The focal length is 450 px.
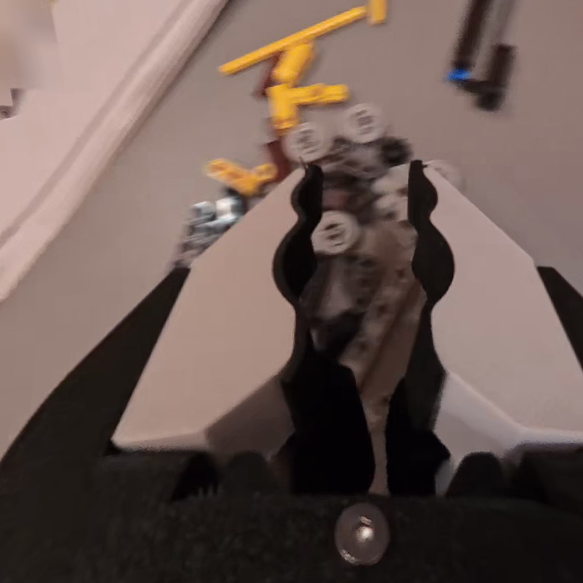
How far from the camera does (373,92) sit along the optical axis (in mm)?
188

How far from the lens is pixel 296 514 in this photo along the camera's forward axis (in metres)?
0.06

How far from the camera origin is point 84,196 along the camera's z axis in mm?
218

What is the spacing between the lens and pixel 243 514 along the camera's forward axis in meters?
0.06

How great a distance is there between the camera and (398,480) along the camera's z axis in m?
0.17

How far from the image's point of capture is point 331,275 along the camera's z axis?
185 millimetres

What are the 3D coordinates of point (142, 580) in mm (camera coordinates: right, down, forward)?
(-14, 29, 55)

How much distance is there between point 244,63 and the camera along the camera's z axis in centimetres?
20.0

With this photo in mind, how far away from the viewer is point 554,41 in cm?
16.8

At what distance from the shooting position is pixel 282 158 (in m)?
0.19
